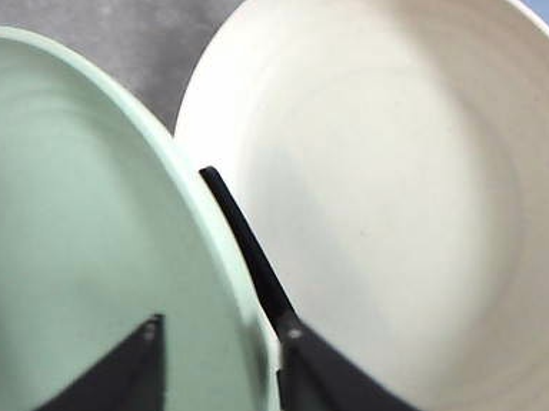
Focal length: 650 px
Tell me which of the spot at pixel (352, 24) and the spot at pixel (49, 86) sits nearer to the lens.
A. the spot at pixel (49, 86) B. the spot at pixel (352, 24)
A.

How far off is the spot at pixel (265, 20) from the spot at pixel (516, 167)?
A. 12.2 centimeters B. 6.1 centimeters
A.

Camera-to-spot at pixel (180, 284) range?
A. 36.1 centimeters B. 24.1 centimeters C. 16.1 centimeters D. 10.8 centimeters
C.

